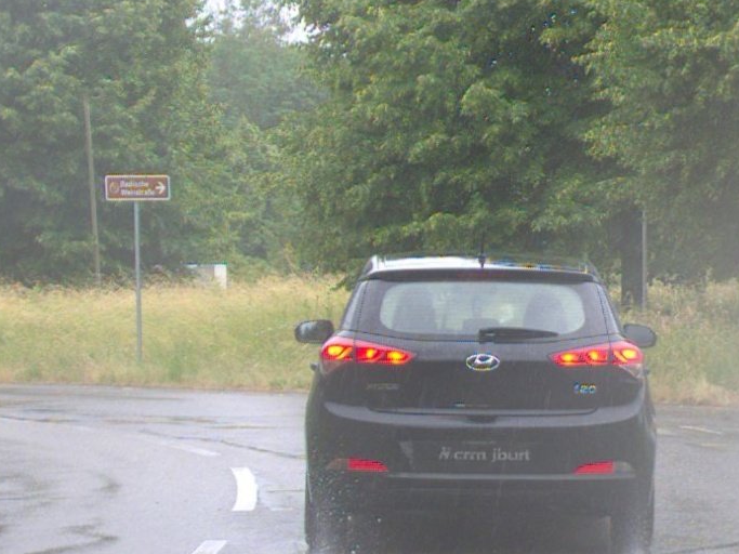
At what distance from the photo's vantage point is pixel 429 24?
4897 centimetres

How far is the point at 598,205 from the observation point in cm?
4779

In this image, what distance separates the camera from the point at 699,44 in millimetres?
40721

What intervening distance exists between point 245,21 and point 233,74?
81.7 inches

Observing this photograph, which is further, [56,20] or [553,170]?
[56,20]

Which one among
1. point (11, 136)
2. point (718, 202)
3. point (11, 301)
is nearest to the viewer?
point (718, 202)

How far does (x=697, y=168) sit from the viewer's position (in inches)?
1657

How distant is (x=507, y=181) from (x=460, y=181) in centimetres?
84

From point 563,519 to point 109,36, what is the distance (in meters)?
50.2

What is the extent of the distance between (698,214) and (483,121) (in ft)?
21.9

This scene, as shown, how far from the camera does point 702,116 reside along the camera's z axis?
1648 inches

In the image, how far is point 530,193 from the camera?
49381 millimetres

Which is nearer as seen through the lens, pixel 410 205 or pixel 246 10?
pixel 410 205

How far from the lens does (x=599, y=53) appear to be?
5199 cm

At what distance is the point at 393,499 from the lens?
17337 millimetres

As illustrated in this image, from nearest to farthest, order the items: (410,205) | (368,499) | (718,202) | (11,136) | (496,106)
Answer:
(368,499), (718,202), (496,106), (410,205), (11,136)

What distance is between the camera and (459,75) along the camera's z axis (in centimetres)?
4815

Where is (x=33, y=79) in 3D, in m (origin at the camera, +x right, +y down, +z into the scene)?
(-5.95, -3.49, 66.02)

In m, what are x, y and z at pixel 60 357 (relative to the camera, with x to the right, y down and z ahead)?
(-4.14, 1.07, 49.81)

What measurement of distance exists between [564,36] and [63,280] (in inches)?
784

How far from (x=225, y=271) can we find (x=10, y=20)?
6.24 meters

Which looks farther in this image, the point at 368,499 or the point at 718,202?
the point at 718,202

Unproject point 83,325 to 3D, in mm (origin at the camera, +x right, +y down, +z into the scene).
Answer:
(-4492, 746, 58482)
